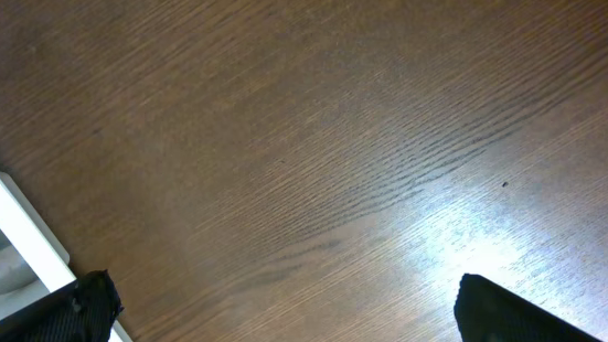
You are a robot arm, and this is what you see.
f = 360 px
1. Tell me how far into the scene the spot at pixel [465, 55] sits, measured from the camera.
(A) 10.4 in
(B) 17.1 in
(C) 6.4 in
(A) 10.4 in
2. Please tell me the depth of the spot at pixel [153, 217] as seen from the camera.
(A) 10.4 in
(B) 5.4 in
(A) 10.4 in
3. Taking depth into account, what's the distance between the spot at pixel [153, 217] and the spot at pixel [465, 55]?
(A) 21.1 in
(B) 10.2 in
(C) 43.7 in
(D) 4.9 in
(B) 10.2 in
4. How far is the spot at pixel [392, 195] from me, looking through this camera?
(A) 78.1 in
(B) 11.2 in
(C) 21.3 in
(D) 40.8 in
(B) 11.2 in
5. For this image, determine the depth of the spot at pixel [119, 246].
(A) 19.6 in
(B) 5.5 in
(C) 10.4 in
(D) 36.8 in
(C) 10.4 in
